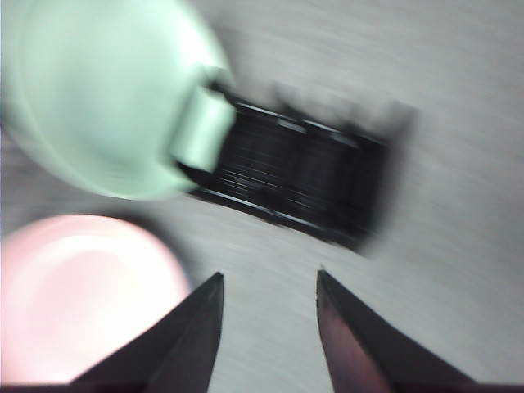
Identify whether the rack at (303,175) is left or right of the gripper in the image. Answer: right
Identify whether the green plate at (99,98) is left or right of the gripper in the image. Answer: left
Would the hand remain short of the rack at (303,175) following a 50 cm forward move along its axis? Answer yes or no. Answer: no
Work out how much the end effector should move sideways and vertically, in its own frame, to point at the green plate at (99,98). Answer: left by 0.151 m, up by 0.033 m
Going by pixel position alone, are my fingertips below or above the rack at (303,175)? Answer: below
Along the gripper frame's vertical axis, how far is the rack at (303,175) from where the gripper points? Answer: down by 0.043 m
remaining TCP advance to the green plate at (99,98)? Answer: 0.236 m
